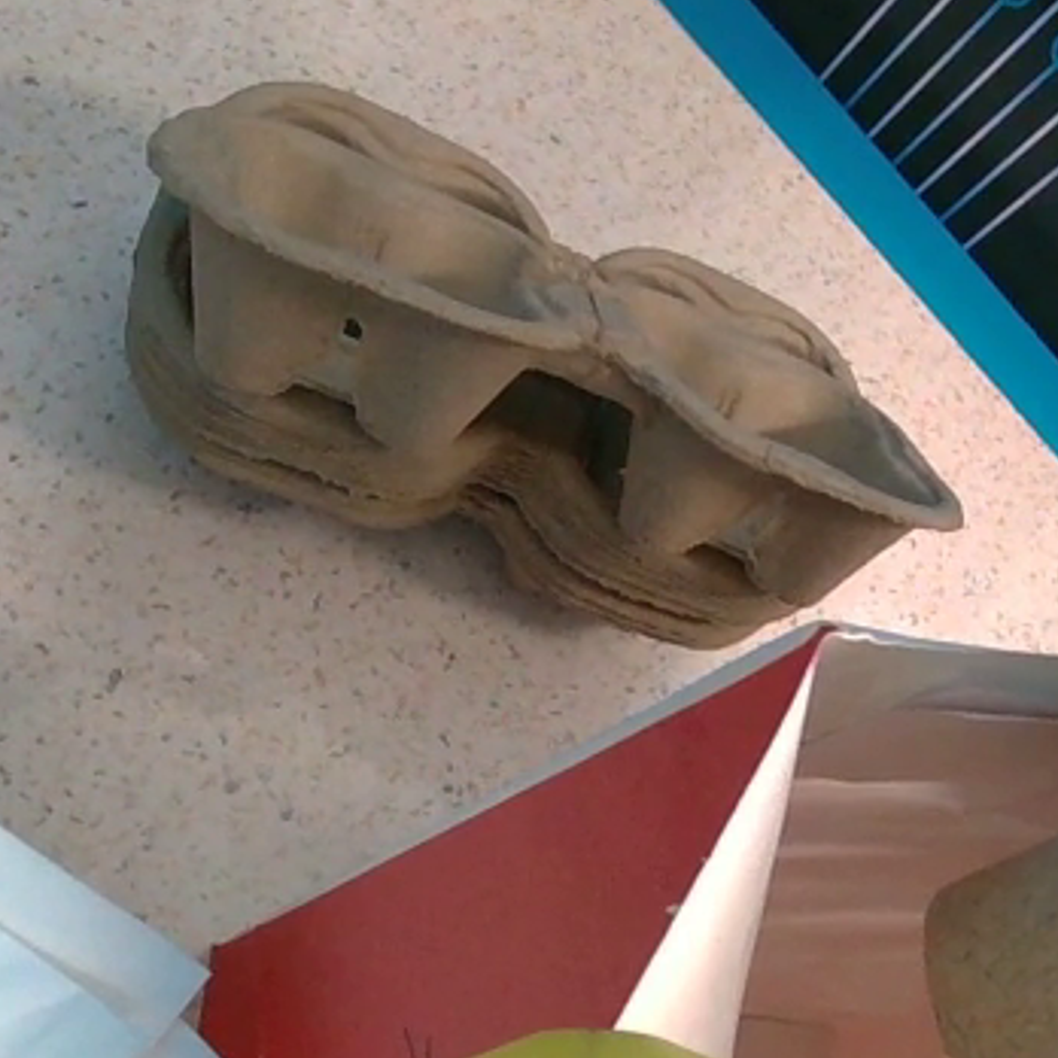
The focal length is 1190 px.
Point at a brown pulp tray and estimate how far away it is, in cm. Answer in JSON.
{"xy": [369, 335], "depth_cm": 26.0}
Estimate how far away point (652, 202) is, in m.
0.49
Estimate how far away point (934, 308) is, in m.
0.57
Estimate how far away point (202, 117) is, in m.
0.28
